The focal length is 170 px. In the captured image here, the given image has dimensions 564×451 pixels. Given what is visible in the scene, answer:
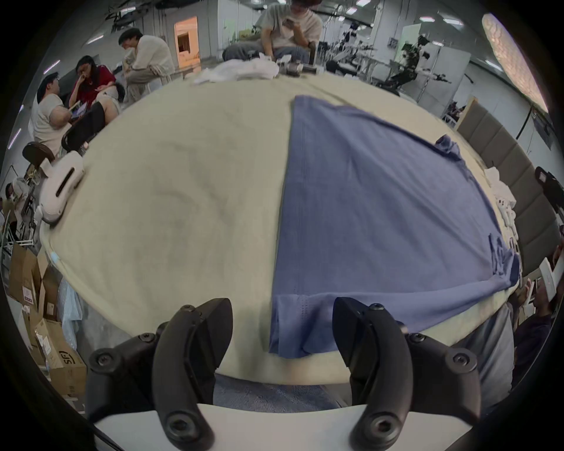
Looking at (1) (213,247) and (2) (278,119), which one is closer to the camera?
(1) (213,247)

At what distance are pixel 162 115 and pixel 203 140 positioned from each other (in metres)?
0.226

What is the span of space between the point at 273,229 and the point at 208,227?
0.201ft

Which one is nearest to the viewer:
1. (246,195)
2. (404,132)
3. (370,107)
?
(246,195)

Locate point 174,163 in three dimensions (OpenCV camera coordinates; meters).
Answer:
(-0.146, -0.084, 0.184)

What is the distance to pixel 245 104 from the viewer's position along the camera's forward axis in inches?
11.22

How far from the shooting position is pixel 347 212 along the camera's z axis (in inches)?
6.99

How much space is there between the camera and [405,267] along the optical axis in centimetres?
16.5

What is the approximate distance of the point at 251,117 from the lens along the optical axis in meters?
0.253

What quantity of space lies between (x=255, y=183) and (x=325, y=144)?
0.425ft

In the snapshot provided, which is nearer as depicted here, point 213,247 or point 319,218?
point 213,247

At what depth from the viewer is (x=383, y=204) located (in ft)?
0.629

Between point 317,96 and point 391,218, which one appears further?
point 317,96

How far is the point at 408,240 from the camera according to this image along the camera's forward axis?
0.175 meters

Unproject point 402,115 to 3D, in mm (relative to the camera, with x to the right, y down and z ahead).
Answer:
(428, -392, 402)

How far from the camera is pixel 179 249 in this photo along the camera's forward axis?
0.434ft

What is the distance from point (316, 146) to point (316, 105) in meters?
0.175

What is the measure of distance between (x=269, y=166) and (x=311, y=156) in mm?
62

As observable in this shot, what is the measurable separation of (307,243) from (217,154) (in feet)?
0.521

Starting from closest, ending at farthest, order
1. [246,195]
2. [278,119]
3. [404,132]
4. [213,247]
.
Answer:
[213,247], [246,195], [278,119], [404,132]

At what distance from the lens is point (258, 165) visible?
0.188 meters

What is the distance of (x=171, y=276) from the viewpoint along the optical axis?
0.123 metres

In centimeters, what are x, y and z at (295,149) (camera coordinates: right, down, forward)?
(1.8, -10.5, 21.1)
